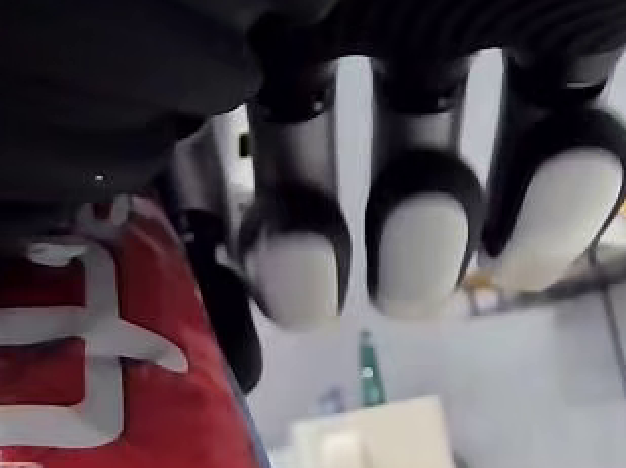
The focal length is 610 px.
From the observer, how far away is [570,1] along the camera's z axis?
0.08m

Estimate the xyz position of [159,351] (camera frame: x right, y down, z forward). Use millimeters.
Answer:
(-24, 19, 97)

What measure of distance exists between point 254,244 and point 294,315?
0.67 inches

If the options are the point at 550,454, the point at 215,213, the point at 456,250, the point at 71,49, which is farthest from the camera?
the point at 550,454

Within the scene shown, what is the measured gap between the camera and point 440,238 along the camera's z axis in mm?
112

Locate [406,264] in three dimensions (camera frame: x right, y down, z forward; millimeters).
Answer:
(18, 6, 115)

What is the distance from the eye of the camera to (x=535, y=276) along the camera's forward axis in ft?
0.39

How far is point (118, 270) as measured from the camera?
0.358 feet

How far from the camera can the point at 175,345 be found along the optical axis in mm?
99

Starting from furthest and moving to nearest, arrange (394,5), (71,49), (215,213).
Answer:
1. (215,213)
2. (394,5)
3. (71,49)

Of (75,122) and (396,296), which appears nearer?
(75,122)

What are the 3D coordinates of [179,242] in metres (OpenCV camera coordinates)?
(-0.028, 0.002, 0.136)

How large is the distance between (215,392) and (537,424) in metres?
0.82

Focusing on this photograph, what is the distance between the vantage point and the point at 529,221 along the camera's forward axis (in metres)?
0.11

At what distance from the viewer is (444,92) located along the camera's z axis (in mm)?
109

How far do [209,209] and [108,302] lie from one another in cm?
5.7

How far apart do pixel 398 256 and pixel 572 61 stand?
43mm

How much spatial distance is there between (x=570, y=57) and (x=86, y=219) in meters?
0.09

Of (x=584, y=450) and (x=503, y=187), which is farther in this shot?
(x=584, y=450)

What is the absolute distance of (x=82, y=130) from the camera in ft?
0.22

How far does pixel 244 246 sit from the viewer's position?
116 mm

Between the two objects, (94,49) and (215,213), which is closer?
(94,49)

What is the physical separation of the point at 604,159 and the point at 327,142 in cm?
4.8
